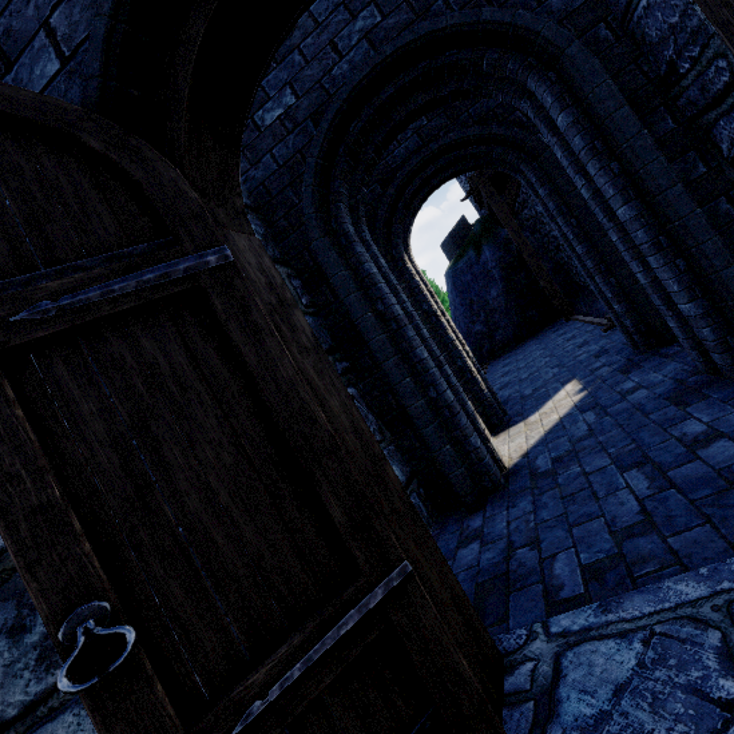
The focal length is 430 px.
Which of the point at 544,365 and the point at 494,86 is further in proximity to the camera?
the point at 544,365

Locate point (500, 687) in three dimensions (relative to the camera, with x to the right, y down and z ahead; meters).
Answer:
(0.49, 1.17, 1.62)

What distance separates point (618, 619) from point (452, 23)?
11.7ft

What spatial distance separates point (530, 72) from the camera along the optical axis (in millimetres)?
2956

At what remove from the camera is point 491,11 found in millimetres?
2781

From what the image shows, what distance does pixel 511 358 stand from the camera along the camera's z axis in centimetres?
1130

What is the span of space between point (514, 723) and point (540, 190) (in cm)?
490

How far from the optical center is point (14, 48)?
5.31ft

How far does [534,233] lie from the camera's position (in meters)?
15.4

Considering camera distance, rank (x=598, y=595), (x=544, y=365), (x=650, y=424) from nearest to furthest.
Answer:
(x=598, y=595) → (x=650, y=424) → (x=544, y=365)

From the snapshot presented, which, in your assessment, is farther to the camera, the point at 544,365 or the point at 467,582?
the point at 544,365

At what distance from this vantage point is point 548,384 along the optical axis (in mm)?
5966

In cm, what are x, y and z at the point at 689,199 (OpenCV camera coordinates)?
(199, -104, 259)

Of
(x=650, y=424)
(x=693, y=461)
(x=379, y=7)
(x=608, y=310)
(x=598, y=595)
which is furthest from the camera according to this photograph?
(x=608, y=310)

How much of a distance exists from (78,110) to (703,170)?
350 cm

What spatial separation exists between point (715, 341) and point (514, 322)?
11383mm

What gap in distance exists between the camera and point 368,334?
336 cm

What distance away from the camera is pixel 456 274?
1502 centimetres

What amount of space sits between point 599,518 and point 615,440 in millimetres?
984

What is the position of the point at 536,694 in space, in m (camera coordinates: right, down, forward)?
(0.59, 1.13, 1.53)

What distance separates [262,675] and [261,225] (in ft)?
11.0

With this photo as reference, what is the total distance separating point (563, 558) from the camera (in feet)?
7.08
